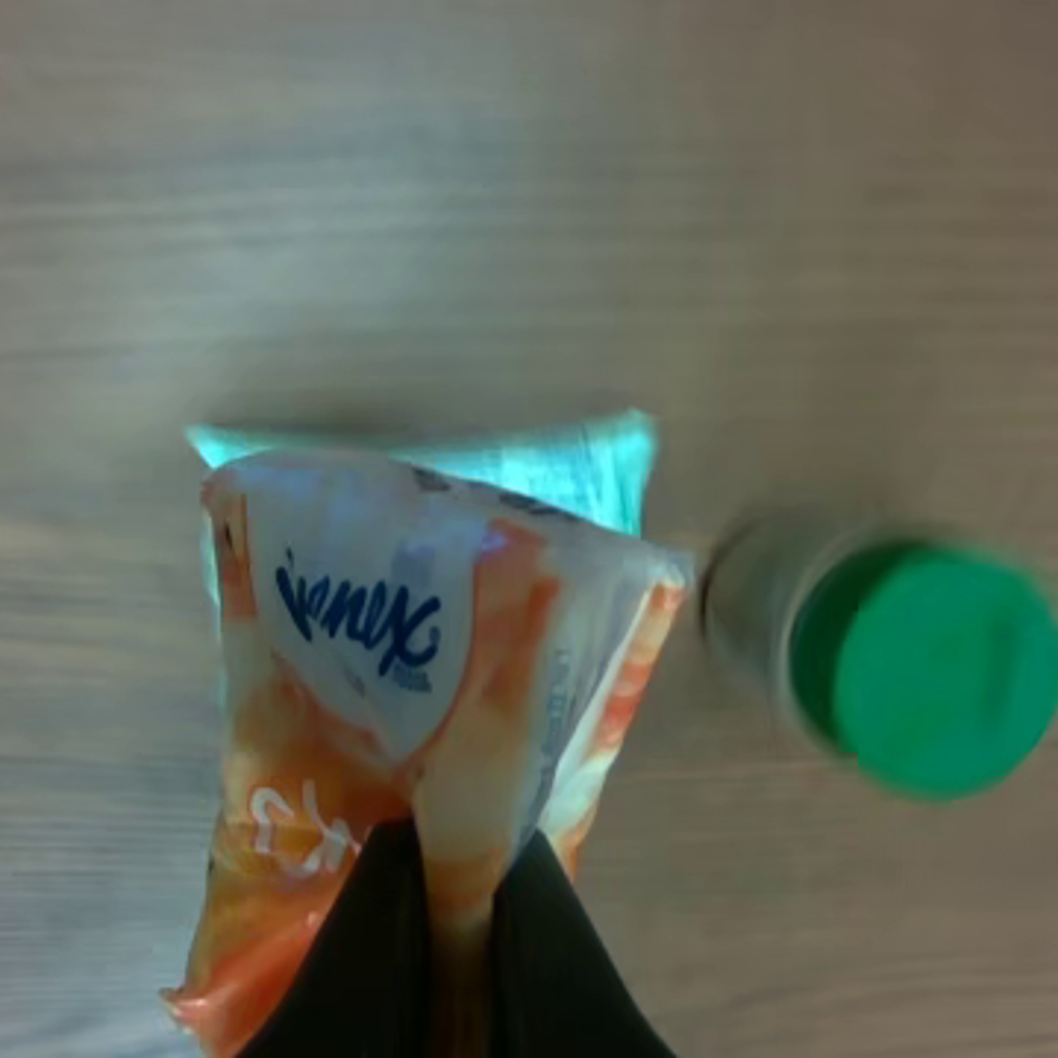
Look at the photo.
- is the green cap at pixel <930, 656> thinner than 10 centimeters across
(Y/N)
- Y.
- Find the distance between the green cap at pixel <930, 656> and the camera.
- 23.7 centimeters.
